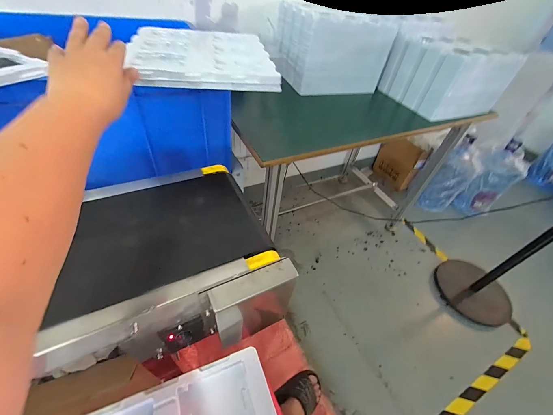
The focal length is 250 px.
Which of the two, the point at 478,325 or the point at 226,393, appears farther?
the point at 478,325

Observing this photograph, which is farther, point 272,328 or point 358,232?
point 358,232

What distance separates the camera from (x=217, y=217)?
1.342 ft

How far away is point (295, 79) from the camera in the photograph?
87.4cm

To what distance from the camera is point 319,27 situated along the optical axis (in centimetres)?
74.4

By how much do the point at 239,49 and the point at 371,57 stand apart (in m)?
0.537

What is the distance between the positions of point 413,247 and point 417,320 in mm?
433

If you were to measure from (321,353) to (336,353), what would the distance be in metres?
0.062

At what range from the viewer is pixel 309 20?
2.438 feet

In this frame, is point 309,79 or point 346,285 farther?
point 346,285

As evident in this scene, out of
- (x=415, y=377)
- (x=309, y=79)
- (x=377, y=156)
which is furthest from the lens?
(x=377, y=156)

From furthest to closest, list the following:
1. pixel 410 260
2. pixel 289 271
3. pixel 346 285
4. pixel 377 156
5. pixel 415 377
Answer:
pixel 377 156
pixel 410 260
pixel 346 285
pixel 415 377
pixel 289 271

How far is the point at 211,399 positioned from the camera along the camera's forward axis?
0.357 meters

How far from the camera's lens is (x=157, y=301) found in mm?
306

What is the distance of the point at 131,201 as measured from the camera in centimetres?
41.0

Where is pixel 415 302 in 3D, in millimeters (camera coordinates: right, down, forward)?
(649, 441, 1150)

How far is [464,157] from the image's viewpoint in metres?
1.431

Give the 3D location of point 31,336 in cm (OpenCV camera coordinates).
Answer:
(-15.0, 7.9, 15.2)

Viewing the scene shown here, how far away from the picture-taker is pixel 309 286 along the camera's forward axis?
1161 millimetres

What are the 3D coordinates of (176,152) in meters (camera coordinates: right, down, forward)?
(-0.238, -0.130, 0.589)

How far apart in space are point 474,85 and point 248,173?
100.0cm

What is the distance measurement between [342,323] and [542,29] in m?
2.184

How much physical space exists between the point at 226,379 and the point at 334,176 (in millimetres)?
1522
